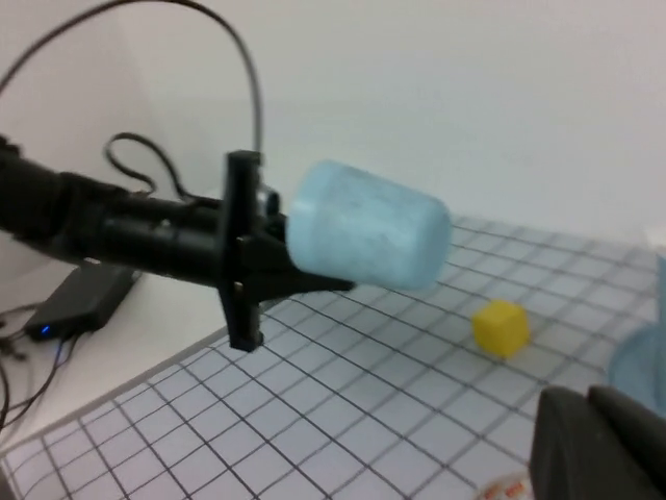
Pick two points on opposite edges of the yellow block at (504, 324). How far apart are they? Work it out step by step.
Real span ≈ 5.0 cm
Endpoints: (479, 345), (523, 309)
Span in pixels = √((523 - 479)² + (345 - 309)²) = 57 px
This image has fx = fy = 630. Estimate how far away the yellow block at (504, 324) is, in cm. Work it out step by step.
Depth = focal length · real span / span in pixels = 630 · 5.0 / 57 = 55.3 cm
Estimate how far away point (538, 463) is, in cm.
10.9
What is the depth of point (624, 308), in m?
0.55
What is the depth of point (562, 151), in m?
0.65
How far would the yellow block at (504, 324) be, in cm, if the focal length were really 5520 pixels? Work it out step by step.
Depth = focal length · real span / span in pixels = 5520 · 5.0 / 57 = 484.2 cm
